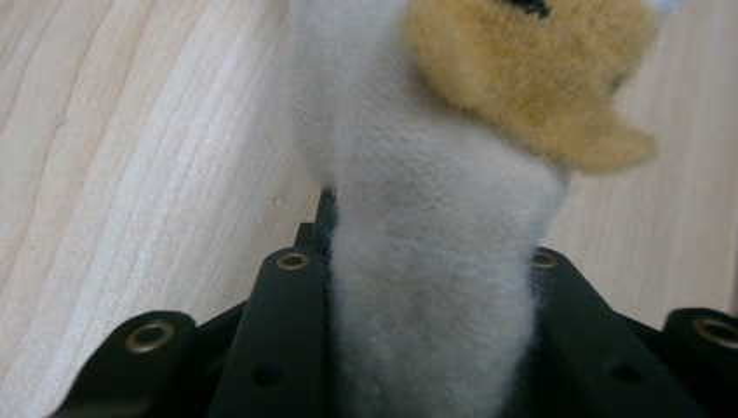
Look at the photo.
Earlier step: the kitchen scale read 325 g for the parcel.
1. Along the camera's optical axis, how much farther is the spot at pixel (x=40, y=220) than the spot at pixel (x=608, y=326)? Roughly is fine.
roughly 2 inches
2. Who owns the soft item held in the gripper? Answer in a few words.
Can't tell from the photo.
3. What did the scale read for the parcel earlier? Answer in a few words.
325 g
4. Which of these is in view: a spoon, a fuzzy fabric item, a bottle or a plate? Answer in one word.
Fabric
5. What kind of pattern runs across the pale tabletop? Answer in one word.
Woodgrain
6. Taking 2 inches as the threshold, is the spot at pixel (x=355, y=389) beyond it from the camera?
yes
